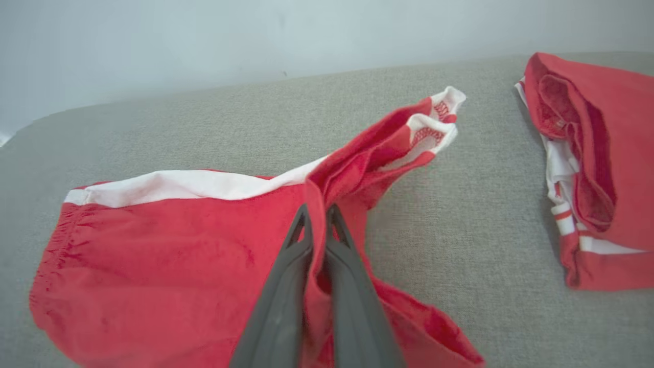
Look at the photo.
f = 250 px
Query: I'm trying to figure out if pixel (x=72, y=119) or pixel (x=75, y=154) is closer to the camera. Which? Answer in JSON.
Result: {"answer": "pixel (x=75, y=154)"}
Query: Pixel (x=379, y=25) vs pixel (x=451, y=230): is the first one nearer the camera? Answer in JSON.
Result: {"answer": false}
Query: What's the 3D distance pixel (x=348, y=19) to pixel (x=72, y=119) in cm? A rough figure will do. Answer in JSON.
Result: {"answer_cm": 49}
Query: Which is the more faraway one, pixel (x=591, y=193) or pixel (x=348, y=19)? Answer in JSON.
Result: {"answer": "pixel (x=348, y=19)"}
Query: What's the range from the camera to pixel (x=230, y=272) in cm? A rough figure will do. Answer in JSON.
Result: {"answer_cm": 17}
Query: So how far is pixel (x=230, y=272) from pixel (x=75, y=154) in cm? A rough figure will do. Answer in JSON.
Result: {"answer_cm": 33}
